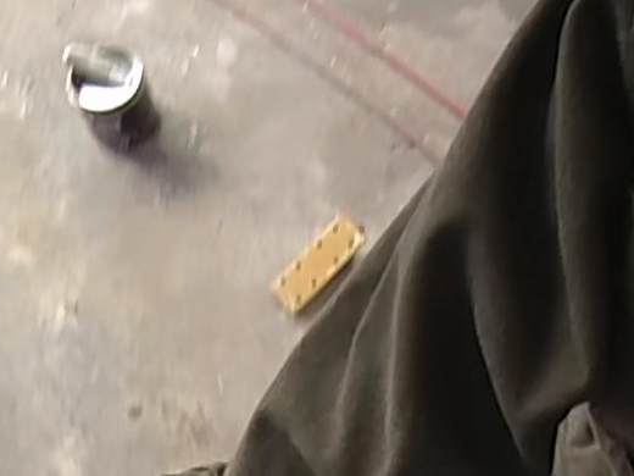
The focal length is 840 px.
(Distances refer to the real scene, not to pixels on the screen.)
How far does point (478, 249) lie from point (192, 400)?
51.17 inches

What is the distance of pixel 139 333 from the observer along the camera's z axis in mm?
1545

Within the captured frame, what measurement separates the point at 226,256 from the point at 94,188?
1.063ft

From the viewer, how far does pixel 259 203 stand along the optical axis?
1.692 m

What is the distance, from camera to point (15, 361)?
1.528 metres

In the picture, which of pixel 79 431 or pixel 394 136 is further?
pixel 394 136

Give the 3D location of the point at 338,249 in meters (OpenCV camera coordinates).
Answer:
(0.039, 0.021, 1.544)

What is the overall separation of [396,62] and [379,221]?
0.398 meters

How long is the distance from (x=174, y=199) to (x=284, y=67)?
366mm

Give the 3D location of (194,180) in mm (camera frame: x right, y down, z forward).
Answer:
(-247, -117, 1683)

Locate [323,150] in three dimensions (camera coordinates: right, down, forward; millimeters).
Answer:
(14, -178, 1706)

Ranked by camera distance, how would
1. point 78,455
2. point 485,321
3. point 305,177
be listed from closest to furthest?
point 485,321, point 78,455, point 305,177

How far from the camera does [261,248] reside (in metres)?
1.651

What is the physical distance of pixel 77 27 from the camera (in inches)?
72.54

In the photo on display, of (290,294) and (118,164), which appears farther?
(118,164)

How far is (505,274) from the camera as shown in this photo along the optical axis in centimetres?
28.9

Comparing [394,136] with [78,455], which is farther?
[394,136]

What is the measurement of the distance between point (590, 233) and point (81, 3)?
1789mm

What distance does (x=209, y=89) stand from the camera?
1.792 meters

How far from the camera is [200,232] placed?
1.685 m

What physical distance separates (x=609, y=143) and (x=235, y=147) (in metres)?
1.510

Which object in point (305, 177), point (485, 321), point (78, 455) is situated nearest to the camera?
point (485, 321)

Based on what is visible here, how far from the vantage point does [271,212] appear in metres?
1.703
